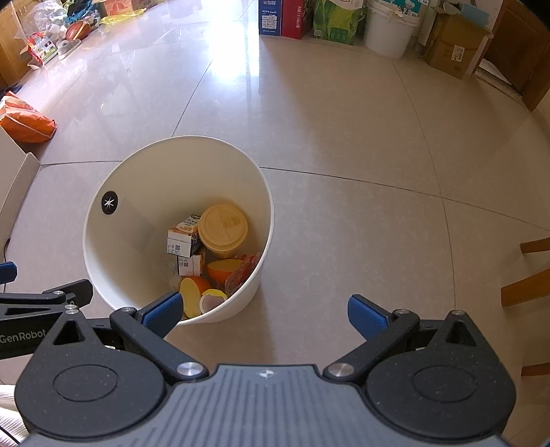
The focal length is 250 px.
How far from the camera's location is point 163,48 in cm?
88.1

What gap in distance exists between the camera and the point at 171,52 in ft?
2.828

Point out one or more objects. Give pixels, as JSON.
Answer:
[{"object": "white bucket", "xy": [390, 29]}]

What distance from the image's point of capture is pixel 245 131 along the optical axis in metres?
0.651

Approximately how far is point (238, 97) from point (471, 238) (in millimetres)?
790

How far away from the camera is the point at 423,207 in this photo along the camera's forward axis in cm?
55.2

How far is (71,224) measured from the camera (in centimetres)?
55.6

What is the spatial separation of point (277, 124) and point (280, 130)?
24 millimetres

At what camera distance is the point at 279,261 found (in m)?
0.513

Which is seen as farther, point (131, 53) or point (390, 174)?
point (131, 53)

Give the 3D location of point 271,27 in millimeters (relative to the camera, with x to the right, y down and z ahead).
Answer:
(42, -927, 867)

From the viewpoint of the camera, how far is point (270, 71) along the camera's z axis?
2.523 feet

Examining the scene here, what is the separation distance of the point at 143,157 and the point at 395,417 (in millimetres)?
361

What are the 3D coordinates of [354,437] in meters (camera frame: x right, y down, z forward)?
(0.018, 0.039, 0.035)

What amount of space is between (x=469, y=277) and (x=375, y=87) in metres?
0.696

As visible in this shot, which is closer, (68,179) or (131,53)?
(68,179)

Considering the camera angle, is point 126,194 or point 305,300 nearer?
point 126,194

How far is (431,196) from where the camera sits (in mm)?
564
